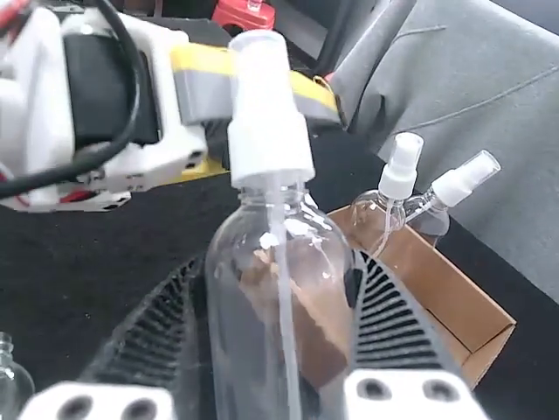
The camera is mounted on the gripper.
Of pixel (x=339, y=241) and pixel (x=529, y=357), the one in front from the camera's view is pixel (x=339, y=241).
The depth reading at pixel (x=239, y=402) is 0.110 m.
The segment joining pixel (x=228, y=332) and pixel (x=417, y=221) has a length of 0.219 m.
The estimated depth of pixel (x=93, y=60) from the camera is 0.110 m.
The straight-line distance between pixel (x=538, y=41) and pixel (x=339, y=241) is 0.603 m.
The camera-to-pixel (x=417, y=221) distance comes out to 0.293 m.
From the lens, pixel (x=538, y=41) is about 0.547 m away.
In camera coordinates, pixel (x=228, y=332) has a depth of 0.110 m.
